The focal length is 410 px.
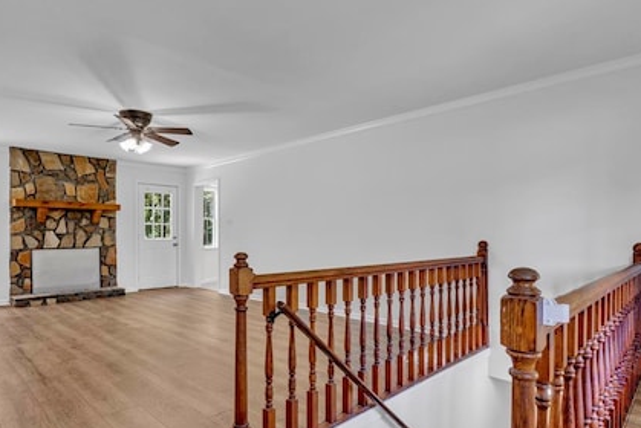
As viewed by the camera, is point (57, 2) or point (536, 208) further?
point (536, 208)

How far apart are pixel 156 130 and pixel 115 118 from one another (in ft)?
2.53

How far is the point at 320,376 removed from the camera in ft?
9.72

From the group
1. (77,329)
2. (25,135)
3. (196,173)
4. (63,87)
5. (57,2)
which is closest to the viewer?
(57,2)

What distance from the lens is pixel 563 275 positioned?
3.55 meters

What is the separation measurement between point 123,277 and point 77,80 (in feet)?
14.7

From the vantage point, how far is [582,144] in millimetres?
3527

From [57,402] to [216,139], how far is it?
12.7 ft

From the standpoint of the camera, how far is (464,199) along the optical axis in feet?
13.7

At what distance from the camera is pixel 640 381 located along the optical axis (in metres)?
3.13

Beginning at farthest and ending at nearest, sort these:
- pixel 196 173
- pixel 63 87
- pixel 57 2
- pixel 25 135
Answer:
pixel 196 173 > pixel 25 135 > pixel 63 87 > pixel 57 2

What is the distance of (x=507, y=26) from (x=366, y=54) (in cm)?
90

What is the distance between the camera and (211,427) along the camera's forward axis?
86.6 inches

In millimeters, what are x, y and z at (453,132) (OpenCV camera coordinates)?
(1295, -801, 4278)

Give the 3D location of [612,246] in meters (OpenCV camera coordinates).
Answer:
(2.21, 0.26, 3.36)

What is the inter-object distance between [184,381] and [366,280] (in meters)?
1.53

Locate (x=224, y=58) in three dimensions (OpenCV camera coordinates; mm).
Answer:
(-729, -1145, 3063)

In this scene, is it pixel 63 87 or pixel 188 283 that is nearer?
pixel 63 87

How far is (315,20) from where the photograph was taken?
2.59m

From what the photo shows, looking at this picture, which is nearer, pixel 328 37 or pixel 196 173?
pixel 328 37

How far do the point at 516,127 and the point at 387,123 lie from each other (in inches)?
54.0

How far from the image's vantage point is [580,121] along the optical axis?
11.6 feet

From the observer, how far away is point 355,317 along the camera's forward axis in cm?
497
